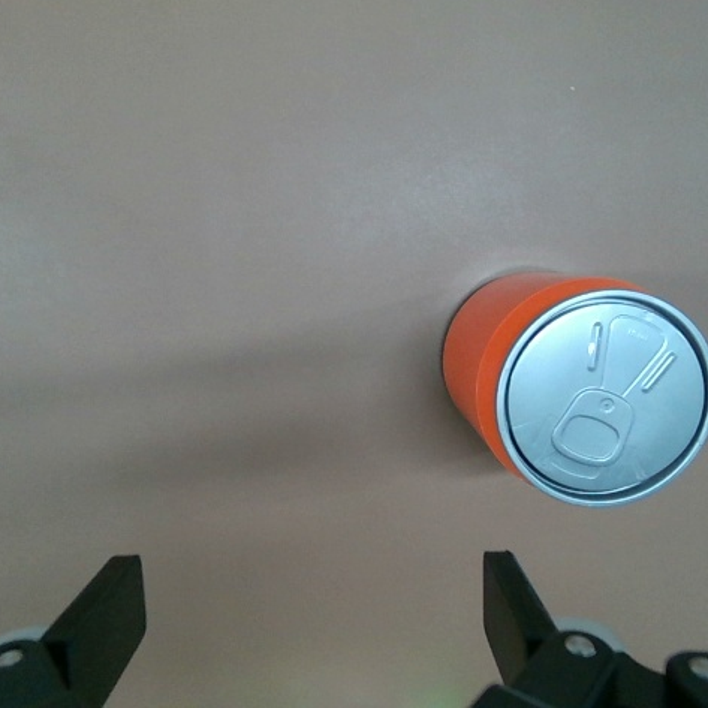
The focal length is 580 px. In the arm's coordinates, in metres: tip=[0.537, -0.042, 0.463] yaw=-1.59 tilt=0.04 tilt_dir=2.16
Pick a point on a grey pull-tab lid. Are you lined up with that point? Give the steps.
Grey pull-tab lid: at (606, 407)
Spot straight below the gripper: (352, 346)
Gap right in the image ≈ 0.194 m
Gap up in the image ≈ -0.022 m
Image right, in the arm's axes = (cos(yaw), sin(yaw)) = (cos(-1.59), sin(-1.59)) = (-0.019, -1.000)
Image up, in the arm's axes = (-sin(yaw), cos(yaw)) = (1.000, -0.019)
Move = gap right * image right + gap up * image up = 0.194 * (-0.019, -1.000) + (-0.022) * (1.000, -0.019) = (-0.026, -0.194) m
New position = tip + move = (0.537, -0.042) + (-0.026, -0.194) = (0.511, -0.236) m
Length of the move = sqrt((-0.026)^2 + (-0.194)^2) = 0.196 m
Lined up (within 0.02 m)? 0.196 >= 0.02, so no
